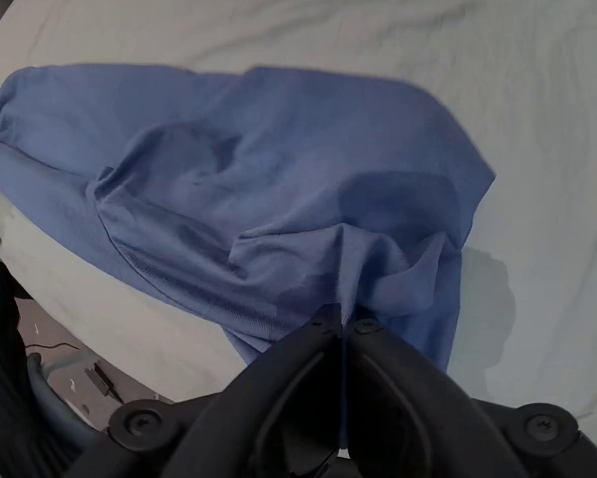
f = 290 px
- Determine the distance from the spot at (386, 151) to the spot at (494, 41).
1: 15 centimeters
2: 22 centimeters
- 1
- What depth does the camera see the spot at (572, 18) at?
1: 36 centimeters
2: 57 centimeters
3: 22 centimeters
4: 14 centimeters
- 4
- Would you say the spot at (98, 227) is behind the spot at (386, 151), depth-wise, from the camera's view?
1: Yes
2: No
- 1
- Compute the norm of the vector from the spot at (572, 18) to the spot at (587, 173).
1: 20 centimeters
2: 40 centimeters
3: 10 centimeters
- 1
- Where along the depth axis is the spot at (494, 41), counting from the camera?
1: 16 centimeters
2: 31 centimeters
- 1
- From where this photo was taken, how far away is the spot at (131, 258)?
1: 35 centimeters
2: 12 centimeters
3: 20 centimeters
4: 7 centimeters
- 3
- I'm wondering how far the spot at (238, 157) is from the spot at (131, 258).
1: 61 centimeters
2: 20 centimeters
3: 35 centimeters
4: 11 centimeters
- 4
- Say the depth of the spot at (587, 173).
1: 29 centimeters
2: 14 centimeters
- 2
